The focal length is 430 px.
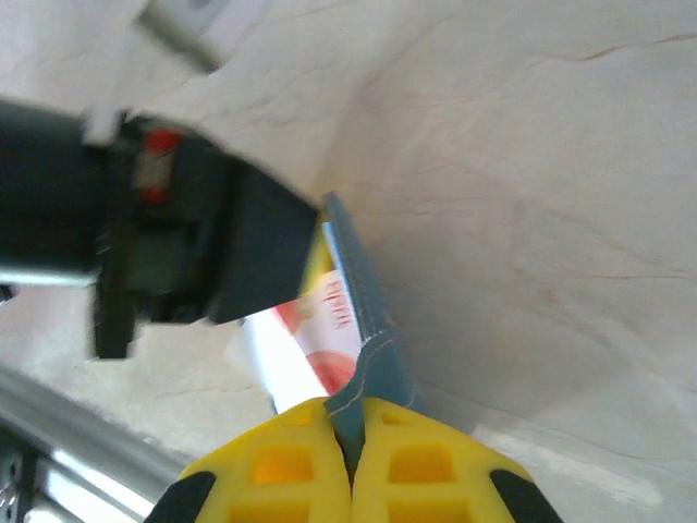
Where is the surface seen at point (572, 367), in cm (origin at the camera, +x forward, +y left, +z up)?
(16.5, -8.9, -4.1)

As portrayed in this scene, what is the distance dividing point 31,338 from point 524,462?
0.337 meters

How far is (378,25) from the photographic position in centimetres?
19.3

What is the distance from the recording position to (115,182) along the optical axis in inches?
4.25

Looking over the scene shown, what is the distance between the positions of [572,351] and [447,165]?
0.090 meters

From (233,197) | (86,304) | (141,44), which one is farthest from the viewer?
(86,304)

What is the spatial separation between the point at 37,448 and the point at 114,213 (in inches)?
12.12

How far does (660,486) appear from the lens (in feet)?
0.507

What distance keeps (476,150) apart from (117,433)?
10.93 inches

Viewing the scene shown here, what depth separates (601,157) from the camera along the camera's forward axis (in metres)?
0.158

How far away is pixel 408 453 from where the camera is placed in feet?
0.230

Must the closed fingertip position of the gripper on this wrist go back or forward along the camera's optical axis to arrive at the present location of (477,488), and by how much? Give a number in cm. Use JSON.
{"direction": "back", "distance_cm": 3.5}

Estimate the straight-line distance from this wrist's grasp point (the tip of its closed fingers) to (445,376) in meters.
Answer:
0.104

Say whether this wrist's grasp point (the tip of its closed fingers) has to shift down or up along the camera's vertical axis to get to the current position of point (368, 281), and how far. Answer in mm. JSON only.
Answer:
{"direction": "up", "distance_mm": 30}

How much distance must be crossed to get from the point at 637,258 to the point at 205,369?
216 mm

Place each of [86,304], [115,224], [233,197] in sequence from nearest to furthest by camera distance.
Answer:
[115,224], [233,197], [86,304]

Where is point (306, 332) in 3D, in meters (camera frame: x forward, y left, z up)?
(0.203, 0.017, -0.033)

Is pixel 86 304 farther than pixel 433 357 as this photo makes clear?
Yes

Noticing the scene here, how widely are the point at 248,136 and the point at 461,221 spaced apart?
11.9cm

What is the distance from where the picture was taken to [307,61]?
0.209 meters

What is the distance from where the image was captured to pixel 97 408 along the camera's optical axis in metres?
0.286

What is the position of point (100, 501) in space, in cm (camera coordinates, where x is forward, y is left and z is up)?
(28.8, 16.5, -16.2)

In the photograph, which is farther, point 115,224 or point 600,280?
point 600,280

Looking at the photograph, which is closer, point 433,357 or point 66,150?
point 66,150

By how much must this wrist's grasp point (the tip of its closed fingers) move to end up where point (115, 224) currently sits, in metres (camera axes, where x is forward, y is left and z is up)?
(0.016, 0.060, 0.045)

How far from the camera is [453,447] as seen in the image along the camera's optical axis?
69 mm

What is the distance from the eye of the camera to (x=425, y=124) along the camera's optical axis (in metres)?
0.185
